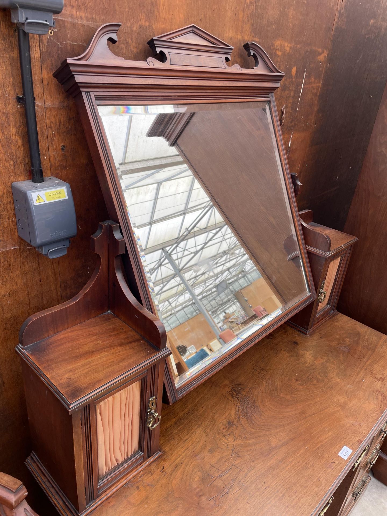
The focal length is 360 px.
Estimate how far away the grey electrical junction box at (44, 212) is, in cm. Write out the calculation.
Edge pixels: (50, 176), (50, 258)
Real span ≈ 21.7 cm
Span in pixels = 258 − 176 = 82 px
Depth = focal length × real span / span in pixels = 360 × 21.7 / 82 = 95.3 cm
